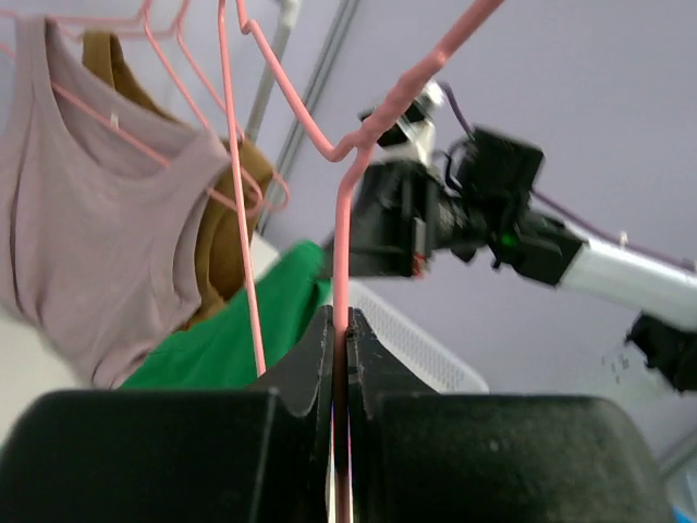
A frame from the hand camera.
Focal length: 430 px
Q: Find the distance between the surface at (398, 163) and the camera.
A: 350mm
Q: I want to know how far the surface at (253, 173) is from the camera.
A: 465mm
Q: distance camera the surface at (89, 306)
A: 519mm
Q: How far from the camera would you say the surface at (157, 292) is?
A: 494mm
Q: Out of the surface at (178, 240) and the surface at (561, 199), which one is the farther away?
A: the surface at (561, 199)
